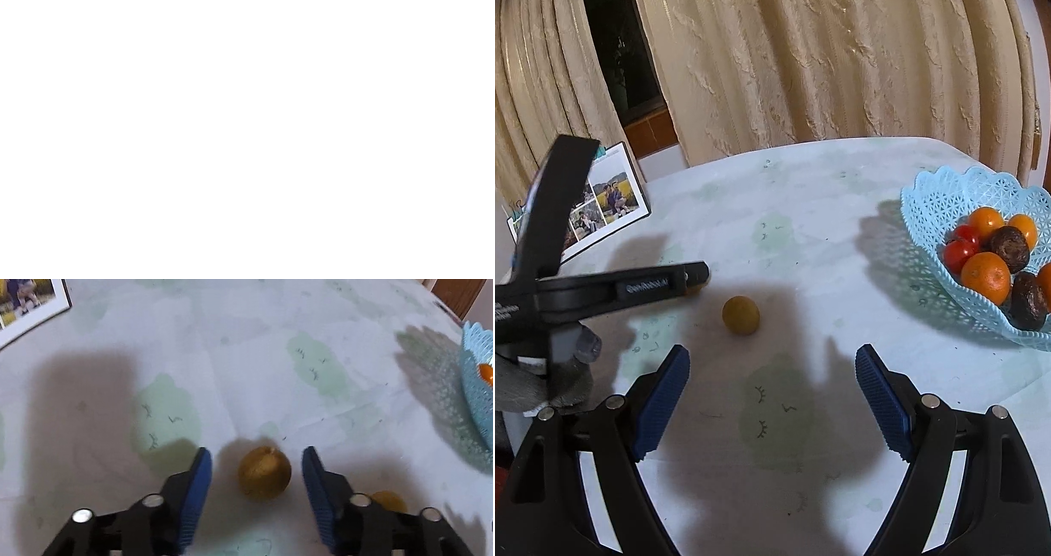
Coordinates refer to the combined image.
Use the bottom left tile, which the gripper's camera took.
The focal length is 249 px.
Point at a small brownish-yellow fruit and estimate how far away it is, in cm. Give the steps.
Position in the image: (264, 472)
Opposite edges: (237, 473), (291, 473)
Apparent size = 291 - 237 = 54 px
Physical size ~ 2.7 cm
Depth = focal length * physical size / apparent size = 249 * 2.7 / 54 = 12.5 cm
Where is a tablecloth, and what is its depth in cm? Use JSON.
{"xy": [243, 333], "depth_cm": 20.1}
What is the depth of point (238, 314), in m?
0.216
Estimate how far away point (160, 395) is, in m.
0.153
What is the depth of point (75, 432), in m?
0.125
